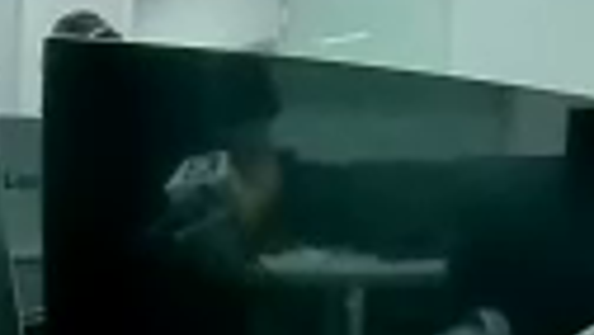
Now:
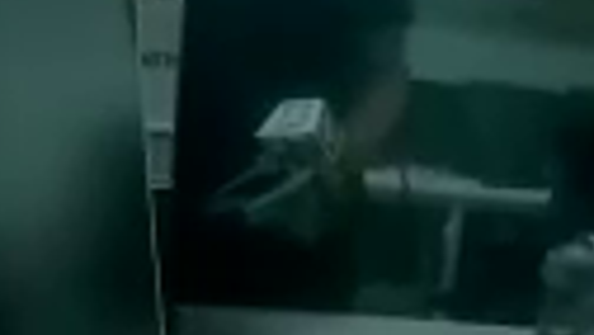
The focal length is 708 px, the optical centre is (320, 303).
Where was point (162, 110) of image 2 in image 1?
[31, 237]
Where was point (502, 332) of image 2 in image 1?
out of view
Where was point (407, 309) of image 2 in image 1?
out of view
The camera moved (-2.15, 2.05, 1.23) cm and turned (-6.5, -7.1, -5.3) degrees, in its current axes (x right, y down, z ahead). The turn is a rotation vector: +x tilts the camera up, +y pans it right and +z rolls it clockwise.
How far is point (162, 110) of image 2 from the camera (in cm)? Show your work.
Match in image 1: (31, 237)
Lens distortion: too large to triangulate
Depth ≈ 53.6 cm
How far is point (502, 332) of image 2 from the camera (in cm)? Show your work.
Match in image 1: out of view, so can't triangulate
Depth ≈ 64.1 cm
